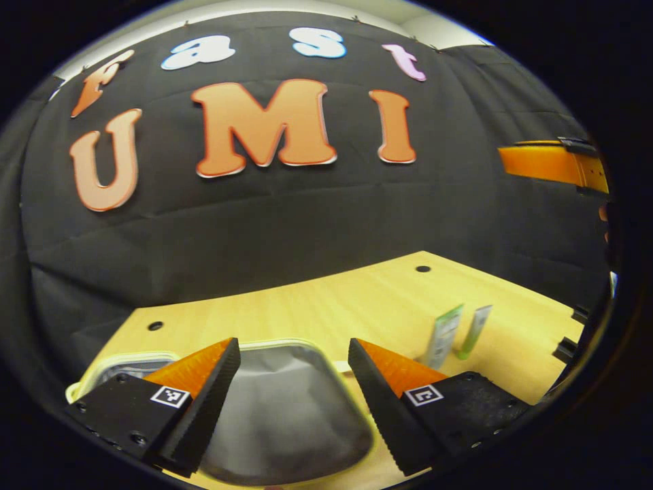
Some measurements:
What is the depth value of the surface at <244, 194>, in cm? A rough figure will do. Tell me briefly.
The surface at <244, 194> is at a depth of 54 centimetres.
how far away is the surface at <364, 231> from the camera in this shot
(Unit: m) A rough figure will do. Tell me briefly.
Looking through the camera, the surface at <364, 231> is about 0.71 metres away.
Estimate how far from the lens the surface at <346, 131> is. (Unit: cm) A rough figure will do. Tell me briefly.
The range from the camera to the surface at <346, 131> is 57 centimetres.
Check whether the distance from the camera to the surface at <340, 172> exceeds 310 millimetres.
yep
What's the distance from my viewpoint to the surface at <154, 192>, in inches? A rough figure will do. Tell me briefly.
Seen from the camera, the surface at <154, 192> lies at a depth of 17 inches.
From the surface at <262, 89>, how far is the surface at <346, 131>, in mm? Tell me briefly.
The distance of the surface at <262, 89> from the surface at <346, 131> is about 283 millimetres.
